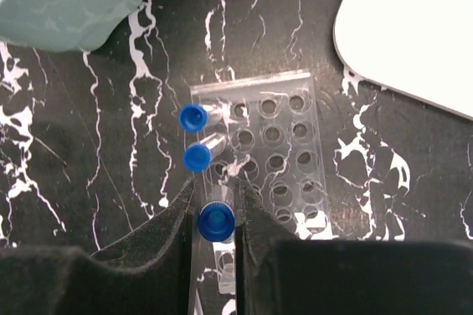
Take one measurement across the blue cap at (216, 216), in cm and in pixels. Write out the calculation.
True span ~ 1.3 cm
Edge pixels: (216, 202), (216, 241)
Span in the image = 241 - 202 = 39 px
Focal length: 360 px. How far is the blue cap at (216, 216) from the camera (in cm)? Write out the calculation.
Depth = focal length * true span / span in the image = 360 * 1.3 / 39 = 12.0 cm
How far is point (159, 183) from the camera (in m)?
0.27
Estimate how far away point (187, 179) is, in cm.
26.3
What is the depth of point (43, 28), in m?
0.18
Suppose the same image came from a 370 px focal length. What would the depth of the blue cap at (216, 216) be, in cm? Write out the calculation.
Depth = focal length * true span / span in the image = 370 * 1.3 / 39 = 12.3 cm
